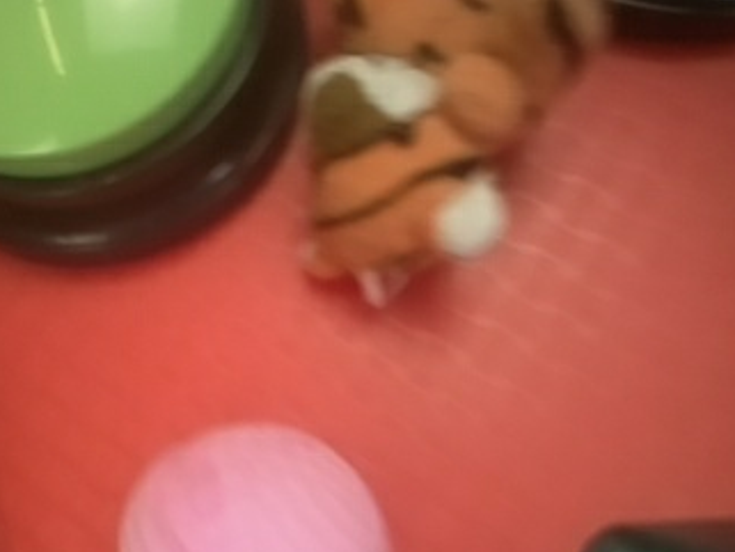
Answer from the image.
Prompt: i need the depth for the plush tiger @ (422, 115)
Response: 12.5 cm.

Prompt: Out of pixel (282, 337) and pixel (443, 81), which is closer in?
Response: Pixel (443, 81).

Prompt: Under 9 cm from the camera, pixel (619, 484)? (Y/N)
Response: N.

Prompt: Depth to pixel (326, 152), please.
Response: 12.7 cm.

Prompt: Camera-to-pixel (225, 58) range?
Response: 13.5 cm.

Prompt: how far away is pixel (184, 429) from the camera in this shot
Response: 14.4 cm.

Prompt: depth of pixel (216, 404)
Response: 14.5 cm.

